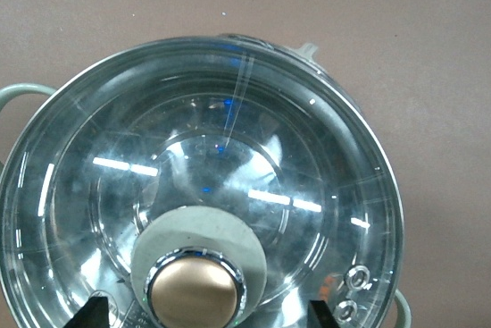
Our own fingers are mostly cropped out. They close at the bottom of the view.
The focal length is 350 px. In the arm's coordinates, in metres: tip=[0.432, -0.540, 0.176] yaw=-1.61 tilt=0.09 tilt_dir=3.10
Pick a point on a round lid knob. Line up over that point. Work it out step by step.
Round lid knob: at (193, 291)
Going straight down, the gripper lands at: (208, 318)
Offset right in the picture ≈ -0.005 m
Offset up in the picture ≈ 0.023 m
Picture right, in the arm's axes = (cos(yaw), sin(yaw)) = (cos(-1.61), sin(-1.61)) = (-0.039, -0.999)
Picture up, in the arm's axes = (-sin(yaw), cos(yaw)) = (0.999, -0.039)
Move = offset right × picture right + offset up × picture up = -0.005 × (-0.039, -0.999) + 0.023 × (0.999, -0.039) = (0.023, 0.004) m
New position = tip + move = (0.432, -0.540) + (0.023, 0.004) = (0.455, -0.536) m
Distance to move = √(0.023² + 0.004²) = 0.023 m
Already lined up (within 0.02 m)? 0.023 ≥ 0.02, so no
